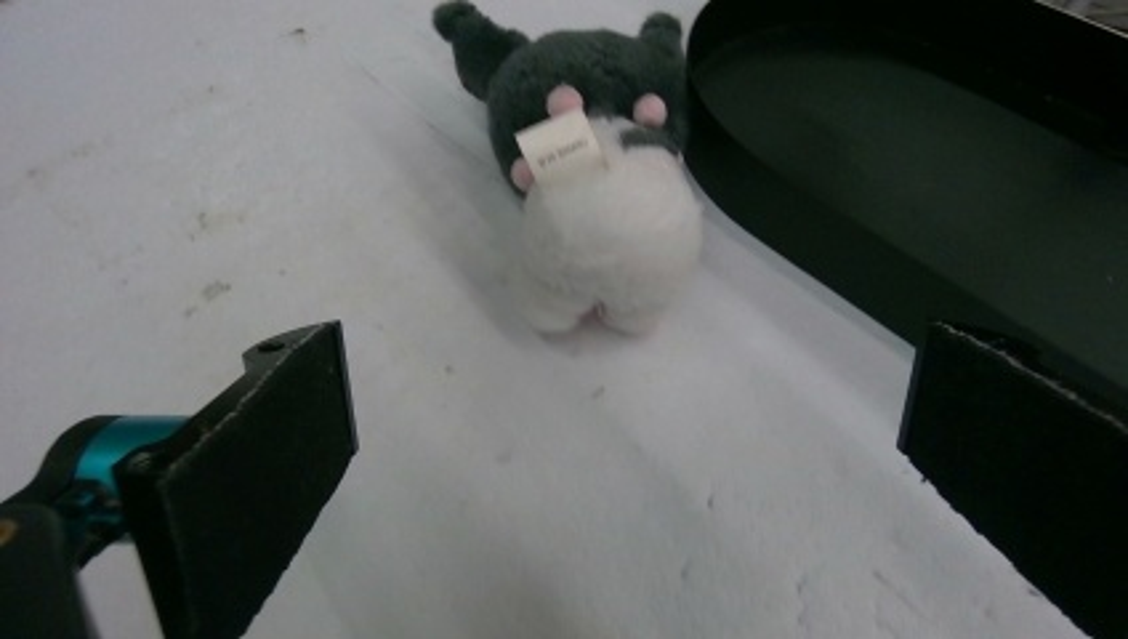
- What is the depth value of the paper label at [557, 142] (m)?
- 0.139 m.
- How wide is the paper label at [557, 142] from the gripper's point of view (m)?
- It measures about 0.017 m.
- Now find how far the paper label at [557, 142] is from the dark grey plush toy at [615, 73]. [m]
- Somewhere around 0.044 m.
